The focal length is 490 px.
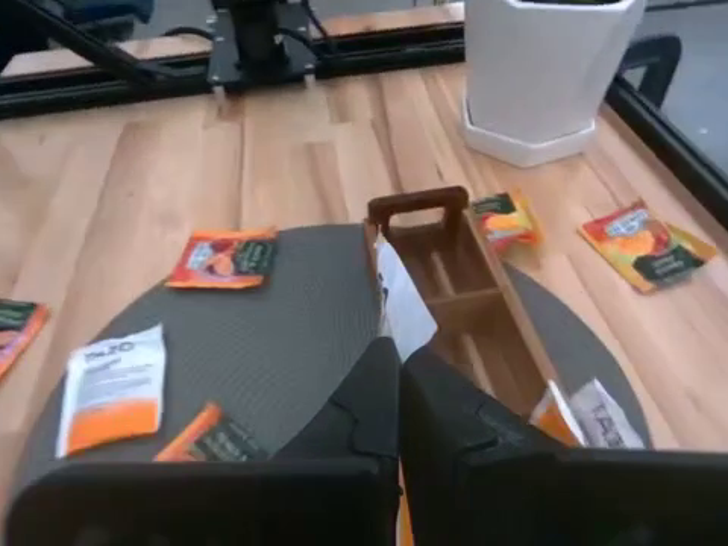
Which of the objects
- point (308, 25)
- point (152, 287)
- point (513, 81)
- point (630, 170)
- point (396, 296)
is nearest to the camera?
point (396, 296)

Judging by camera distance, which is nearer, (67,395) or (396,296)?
(396,296)

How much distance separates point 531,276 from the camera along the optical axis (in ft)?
1.220

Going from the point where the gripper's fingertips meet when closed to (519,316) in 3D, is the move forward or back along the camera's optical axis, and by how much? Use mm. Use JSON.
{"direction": "forward", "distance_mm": 177}

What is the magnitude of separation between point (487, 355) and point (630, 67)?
40.4cm

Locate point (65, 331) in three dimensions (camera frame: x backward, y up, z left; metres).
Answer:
(-0.354, -0.043, 0.220)

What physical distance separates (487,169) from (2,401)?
0.425m

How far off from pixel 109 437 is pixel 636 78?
1.981 ft

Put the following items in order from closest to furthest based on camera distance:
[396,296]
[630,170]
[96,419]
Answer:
[396,296] → [96,419] → [630,170]

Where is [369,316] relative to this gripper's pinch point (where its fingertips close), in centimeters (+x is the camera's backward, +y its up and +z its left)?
(-24.2, -1.2, 0.3)

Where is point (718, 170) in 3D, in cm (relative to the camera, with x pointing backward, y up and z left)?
(-41.6, 8.5, -29.5)

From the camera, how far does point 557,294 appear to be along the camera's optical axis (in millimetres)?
360

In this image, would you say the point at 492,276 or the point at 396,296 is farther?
the point at 492,276

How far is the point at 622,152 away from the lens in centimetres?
47.0

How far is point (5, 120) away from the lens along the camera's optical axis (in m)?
0.564

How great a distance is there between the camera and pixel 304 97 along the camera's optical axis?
22.30 inches

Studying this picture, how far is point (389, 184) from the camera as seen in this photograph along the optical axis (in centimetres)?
45.3

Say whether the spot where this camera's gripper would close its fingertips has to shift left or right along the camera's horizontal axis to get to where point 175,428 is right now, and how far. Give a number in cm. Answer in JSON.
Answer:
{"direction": "left", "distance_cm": 12.3}

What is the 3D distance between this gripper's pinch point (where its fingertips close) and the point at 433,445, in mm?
37

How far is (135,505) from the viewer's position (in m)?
0.034

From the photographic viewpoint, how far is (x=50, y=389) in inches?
12.68

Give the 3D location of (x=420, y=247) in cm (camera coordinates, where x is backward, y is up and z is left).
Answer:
(-37.0, 1.9, -4.2)

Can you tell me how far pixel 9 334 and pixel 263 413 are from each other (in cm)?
20.8

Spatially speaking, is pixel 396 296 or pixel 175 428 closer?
pixel 396 296

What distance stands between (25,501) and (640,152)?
536mm

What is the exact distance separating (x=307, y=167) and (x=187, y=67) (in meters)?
0.262

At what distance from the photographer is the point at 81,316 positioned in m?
0.363
